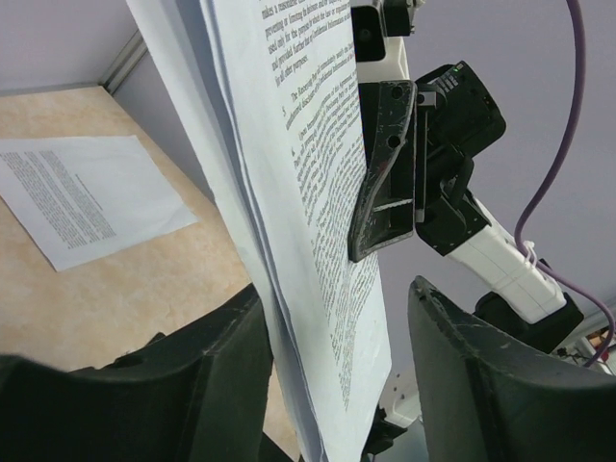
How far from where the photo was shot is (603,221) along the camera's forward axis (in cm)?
76.0

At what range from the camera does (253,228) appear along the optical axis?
12.3 centimetres

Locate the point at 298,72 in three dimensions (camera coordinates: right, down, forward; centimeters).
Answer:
(-0.3, -5.5, 14.6)

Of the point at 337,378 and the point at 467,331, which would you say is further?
the point at 337,378

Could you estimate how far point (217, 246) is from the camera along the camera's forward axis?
0.818 m

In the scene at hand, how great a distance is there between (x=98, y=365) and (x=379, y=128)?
17.93 inches

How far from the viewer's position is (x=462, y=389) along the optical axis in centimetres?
7.5

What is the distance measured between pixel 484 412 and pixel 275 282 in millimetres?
81

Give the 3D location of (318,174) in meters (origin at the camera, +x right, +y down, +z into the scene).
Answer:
(0.004, -0.023, 0.169)

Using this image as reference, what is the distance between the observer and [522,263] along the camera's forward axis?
17.08 inches

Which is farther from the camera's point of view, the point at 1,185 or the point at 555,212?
the point at 555,212

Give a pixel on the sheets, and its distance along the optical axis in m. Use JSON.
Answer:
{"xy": [311, 221], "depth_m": 0.164}

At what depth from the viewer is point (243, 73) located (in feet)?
0.367

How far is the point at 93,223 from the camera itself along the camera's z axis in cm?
63.5

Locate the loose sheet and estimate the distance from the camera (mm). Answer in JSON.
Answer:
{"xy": [80, 192], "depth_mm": 651}

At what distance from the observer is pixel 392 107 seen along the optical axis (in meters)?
0.258

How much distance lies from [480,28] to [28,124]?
0.740m

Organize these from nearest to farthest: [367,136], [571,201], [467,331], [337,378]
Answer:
[467,331] < [337,378] < [367,136] < [571,201]

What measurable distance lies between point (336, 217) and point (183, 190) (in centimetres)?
69.8
